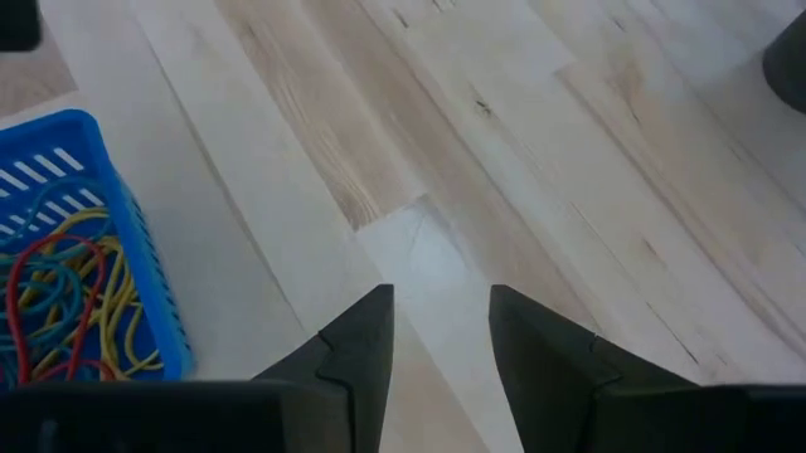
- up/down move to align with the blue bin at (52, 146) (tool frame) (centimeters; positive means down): -3.1
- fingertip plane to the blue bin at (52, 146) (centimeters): 6.3
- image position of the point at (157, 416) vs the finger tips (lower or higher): lower
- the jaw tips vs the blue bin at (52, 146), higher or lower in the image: lower
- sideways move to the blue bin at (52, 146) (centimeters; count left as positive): +14.8
